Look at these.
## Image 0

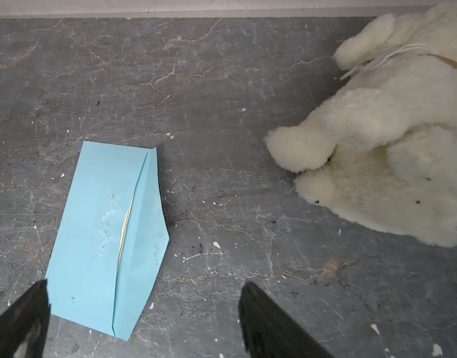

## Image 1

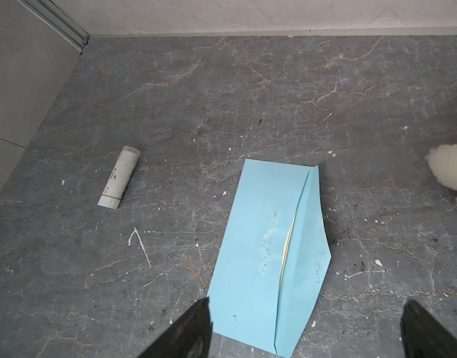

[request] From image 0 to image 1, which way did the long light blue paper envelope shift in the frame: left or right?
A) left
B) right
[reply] B
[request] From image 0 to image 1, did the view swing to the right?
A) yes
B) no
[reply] B
